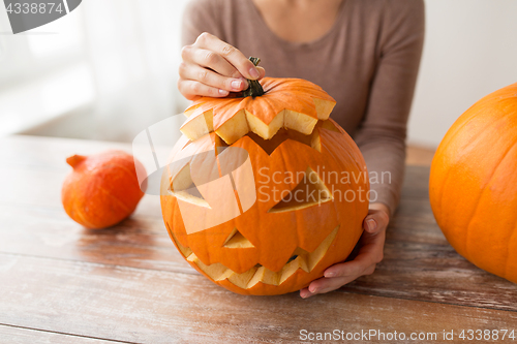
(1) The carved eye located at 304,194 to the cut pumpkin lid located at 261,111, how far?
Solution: Approx. 0.113 m
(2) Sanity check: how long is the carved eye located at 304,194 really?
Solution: Approx. 0.073 m
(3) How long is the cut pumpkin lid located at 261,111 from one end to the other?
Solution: Approx. 0.183 m
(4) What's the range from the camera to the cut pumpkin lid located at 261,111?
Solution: Approx. 0.560 m
